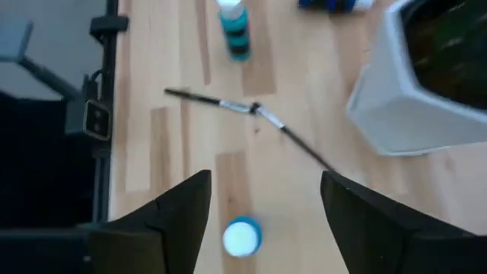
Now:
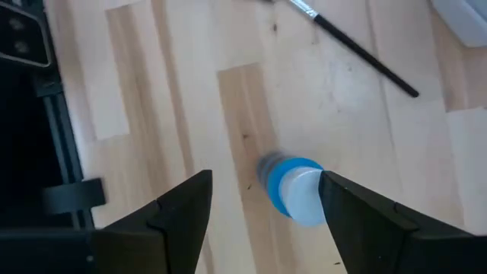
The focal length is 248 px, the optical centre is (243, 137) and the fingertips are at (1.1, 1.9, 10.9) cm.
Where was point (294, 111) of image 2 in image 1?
[264, 187]
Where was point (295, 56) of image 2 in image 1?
[268, 150]
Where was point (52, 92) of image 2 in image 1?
[103, 156]
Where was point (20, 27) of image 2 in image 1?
[99, 115]
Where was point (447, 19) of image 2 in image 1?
[363, 136]
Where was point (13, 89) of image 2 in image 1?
[77, 151]
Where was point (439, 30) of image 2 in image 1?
[359, 143]
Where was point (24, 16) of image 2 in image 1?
[103, 109]
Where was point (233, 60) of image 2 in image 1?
[227, 148]
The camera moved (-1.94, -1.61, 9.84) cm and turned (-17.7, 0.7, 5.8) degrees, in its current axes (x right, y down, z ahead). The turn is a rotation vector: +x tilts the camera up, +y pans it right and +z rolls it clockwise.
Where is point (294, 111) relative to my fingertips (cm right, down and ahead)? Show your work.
Match in image 1: (264, 187)
Lens distortion: small
Corrected for the turn = (264, 187) rotated by (17.7, -0.7, -5.8) degrees = (262, 108)
Shift in x = 262 - 294 = -32 px
Pixels from centre = 262 - 243 = 19 px
Depth = (focal length * move right - pixels from centre * move ahead) / shift = (248 * (-1.94) - 19 * 9.84) / (-32) = (-481.12 - 186.96) / (-32) = -668.08 / (-32) = 20.9 cm
Right of the camera = (x - centre x) * depth / focal length = (294 - 243) * 20.9 / 248 = 4.3 cm
Down from the camera = (y - centre y) * depth / focal length = (111 - 137) * 20.9 / 248 = -2.2 cm
Offset = (right, down, depth) - fingertips = (4.3, -2.2, 20.9) - (1.1, 1.9, 10.9) = (3.2, -4.1, 10.0) cm
If I closed now, would that point be between the fingertips? no
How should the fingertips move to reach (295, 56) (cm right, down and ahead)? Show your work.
Match in image 1: (268, 150)
Lens distortion: small
Corrected for the turn = (268, 150) rotated by (17.7, -0.7, -5.8) degrees = (263, 70)
Shift in x = 263 - 295 = -32 px
Pixels from centre = 263 - 243 = 20 px
Depth = (focal length * move right - pixels from centre * move ahead) / shift = (248 * (-1.94) - 20 * 9.84) / (-32) = (-481.12 - 196.8) / (-32) = -677.92 / (-32) = 21.2 cm
Right of the camera = (x - centre x) * depth / focal length = (295 - 243) * 21.2 / 248 = 4.4 cm
Down from the camera = (y - centre y) * depth / focal length = (56 - 137) * 21.2 / 248 = -6.9 cm
Offset = (right, down, depth) - fingertips = (4.4, -6.9, 21.2) - (1.1, 1.9, 10.9) = (3.3, -8.8, 10.3) cm
If I closed now, would that point be between the fingertips? no
